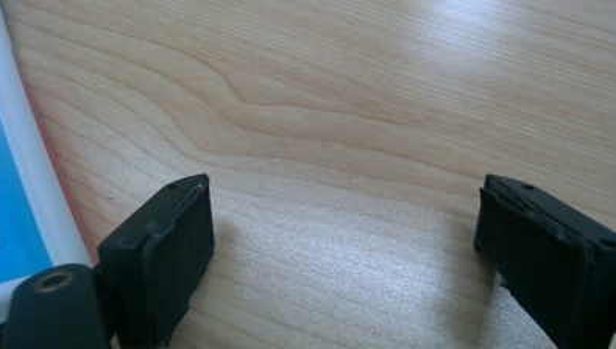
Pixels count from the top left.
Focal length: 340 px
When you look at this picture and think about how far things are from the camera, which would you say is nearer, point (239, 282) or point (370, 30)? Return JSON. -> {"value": "point (239, 282)"}
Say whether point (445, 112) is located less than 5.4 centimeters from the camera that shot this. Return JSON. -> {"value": false}
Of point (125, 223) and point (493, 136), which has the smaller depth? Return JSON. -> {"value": "point (125, 223)"}
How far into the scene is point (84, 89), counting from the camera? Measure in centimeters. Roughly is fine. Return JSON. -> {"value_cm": 14}
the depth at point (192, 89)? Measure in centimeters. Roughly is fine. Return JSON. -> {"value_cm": 13}
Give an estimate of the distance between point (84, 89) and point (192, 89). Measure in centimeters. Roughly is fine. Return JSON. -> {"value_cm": 4}
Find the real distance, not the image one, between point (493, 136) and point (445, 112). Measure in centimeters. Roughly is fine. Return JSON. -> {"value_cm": 2}
